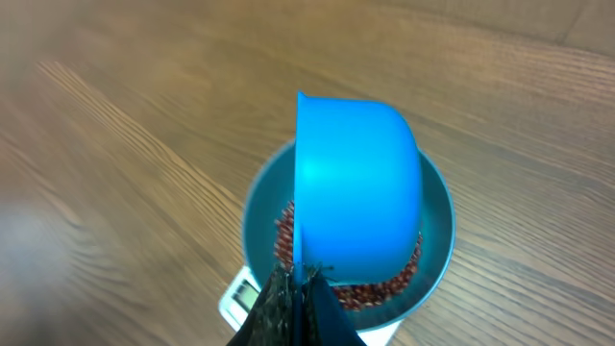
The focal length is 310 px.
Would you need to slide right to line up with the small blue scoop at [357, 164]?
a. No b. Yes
b.
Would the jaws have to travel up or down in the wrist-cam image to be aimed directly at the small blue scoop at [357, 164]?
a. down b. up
b.
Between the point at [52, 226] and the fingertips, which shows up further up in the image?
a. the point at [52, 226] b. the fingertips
a.
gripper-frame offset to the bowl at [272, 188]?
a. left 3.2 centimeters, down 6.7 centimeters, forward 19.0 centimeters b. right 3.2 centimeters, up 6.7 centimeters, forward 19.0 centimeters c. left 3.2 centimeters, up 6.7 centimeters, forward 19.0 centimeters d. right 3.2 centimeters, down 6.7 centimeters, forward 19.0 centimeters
a.
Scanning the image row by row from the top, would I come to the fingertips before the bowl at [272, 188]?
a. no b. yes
a.
